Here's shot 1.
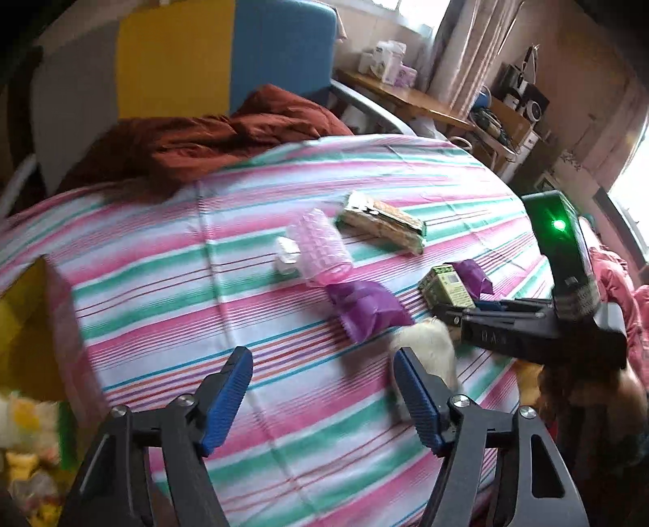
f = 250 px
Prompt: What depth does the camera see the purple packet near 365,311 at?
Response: I'd estimate 18.1 cm.

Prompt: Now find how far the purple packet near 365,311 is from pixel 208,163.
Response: The distance is about 23.5 cm.

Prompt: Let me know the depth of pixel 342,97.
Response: 69.5 cm, roughly.

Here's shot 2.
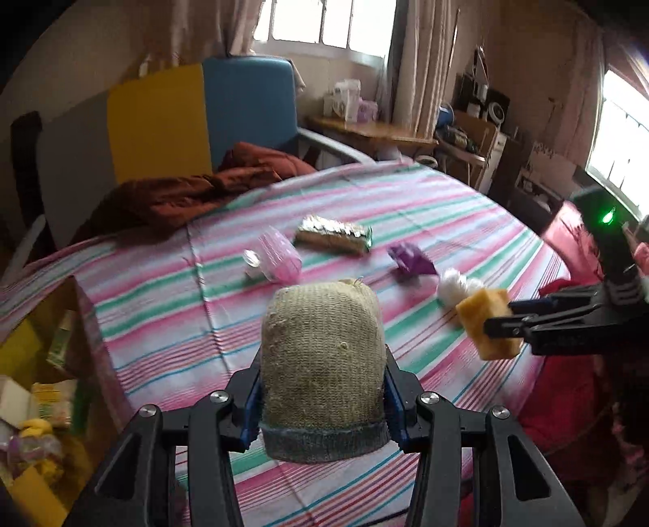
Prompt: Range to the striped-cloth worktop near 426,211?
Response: Approximately 46.2 cm.

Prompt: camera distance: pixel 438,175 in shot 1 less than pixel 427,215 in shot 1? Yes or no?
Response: no

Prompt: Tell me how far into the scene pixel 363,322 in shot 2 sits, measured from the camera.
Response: It's 9.5 cm away.

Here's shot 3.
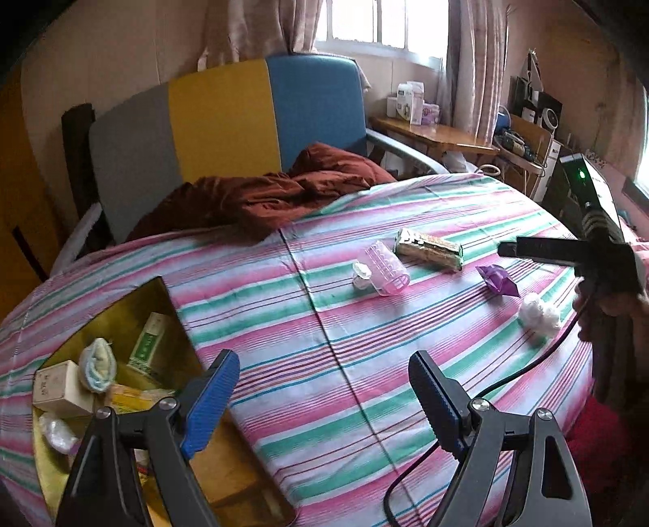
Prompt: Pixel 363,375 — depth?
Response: Roughly 22.1 cm.

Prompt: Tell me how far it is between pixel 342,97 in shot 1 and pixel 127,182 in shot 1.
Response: approx 77.2 cm

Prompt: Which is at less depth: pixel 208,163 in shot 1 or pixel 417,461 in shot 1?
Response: Pixel 417,461 in shot 1 is closer to the camera.

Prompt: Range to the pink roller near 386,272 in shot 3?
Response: It's 28.1 cm away.

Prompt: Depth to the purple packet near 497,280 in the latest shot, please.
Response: Estimated at 27.2 cm.

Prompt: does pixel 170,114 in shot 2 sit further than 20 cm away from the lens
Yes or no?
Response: yes

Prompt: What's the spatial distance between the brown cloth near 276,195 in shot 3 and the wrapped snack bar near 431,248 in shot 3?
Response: Looks like 25.3 cm.

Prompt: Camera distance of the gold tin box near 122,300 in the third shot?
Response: 22.4 cm, roughly.

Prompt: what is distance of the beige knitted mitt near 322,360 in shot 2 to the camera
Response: It's roughly 8.5 cm from the lens.

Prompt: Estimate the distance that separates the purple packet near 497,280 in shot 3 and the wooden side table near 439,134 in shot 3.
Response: About 97.8 cm, straight-line.

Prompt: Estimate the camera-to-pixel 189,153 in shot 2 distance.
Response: That's 71.2 cm.

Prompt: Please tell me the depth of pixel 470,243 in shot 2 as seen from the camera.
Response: Pixel 470,243 in shot 2 sits about 39.7 cm away.

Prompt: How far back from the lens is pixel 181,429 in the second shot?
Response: Its depth is about 6.1 cm.

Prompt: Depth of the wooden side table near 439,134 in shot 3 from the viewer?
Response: Roughly 90.4 cm from the viewpoint.

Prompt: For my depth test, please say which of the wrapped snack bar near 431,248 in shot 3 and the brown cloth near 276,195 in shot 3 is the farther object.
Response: The brown cloth, it's more distant.

